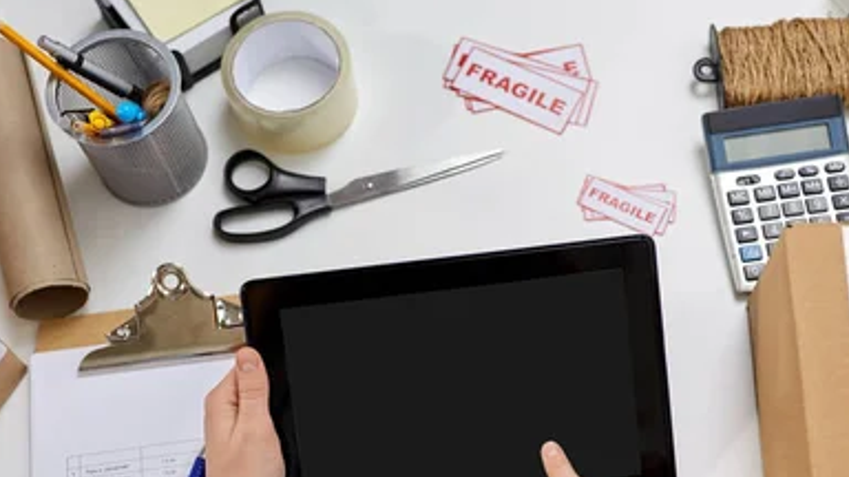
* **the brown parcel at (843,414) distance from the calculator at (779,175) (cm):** 20.0
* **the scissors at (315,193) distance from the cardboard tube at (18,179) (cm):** 18.7
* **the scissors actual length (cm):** 18.9
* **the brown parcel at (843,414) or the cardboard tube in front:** brown parcel
